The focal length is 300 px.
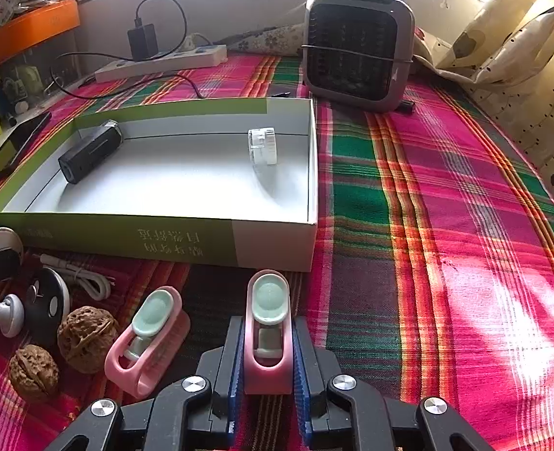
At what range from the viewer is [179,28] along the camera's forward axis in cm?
50.3

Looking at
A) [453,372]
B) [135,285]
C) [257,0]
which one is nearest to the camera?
[453,372]

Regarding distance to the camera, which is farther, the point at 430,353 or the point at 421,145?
the point at 421,145

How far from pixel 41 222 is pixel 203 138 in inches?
6.01

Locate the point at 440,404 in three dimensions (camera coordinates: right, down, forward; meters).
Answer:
(0.046, 0.047, 0.062)

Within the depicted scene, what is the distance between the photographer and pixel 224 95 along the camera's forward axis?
33.5cm

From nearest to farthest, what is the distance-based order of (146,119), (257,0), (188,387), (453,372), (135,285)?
(188,387) → (453,372) → (135,285) → (146,119) → (257,0)

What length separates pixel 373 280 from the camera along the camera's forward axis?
0.494 ft

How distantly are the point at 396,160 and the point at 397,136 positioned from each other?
0.048 meters

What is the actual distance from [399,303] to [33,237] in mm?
230

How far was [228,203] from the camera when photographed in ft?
0.624

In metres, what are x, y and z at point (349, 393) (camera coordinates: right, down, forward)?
(0.021, 0.045, 0.071)

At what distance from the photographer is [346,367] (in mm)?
117

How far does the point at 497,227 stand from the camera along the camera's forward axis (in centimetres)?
18.0

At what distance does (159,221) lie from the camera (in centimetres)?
13.3

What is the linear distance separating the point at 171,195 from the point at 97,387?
0.436 feet

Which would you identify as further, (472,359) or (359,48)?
(359,48)

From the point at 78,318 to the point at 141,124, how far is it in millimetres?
204

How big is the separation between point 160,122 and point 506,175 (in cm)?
33.9

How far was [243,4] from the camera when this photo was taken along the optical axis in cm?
46.4

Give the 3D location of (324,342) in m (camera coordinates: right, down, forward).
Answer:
(0.022, 0.052, 0.127)

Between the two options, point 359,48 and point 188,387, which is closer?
point 188,387

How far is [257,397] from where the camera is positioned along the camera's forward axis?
4.28 inches
